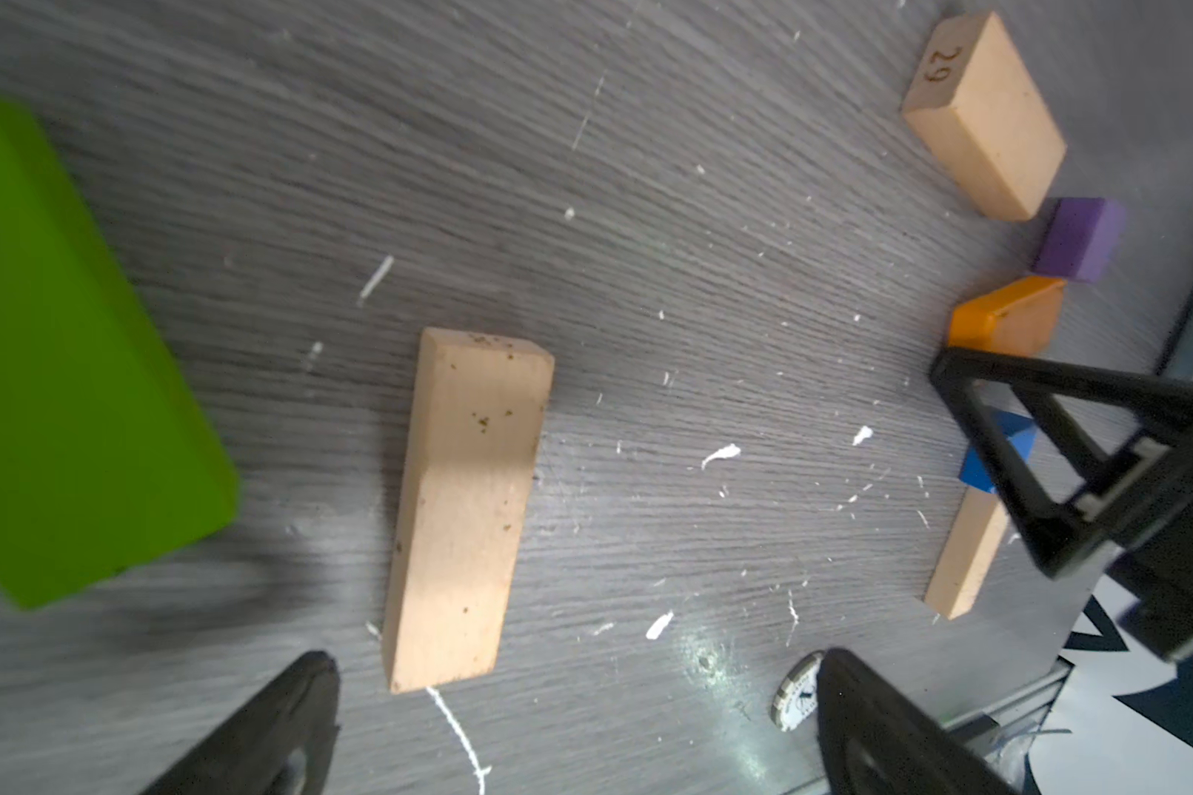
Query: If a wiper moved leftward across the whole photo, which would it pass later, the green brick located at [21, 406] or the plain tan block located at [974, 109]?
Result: the green brick
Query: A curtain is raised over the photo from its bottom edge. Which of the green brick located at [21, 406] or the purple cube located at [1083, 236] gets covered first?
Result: the green brick
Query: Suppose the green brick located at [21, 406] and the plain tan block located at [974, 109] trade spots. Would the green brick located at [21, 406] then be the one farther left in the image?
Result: no
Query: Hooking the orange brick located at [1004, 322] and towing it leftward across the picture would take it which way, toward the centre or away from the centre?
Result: toward the centre
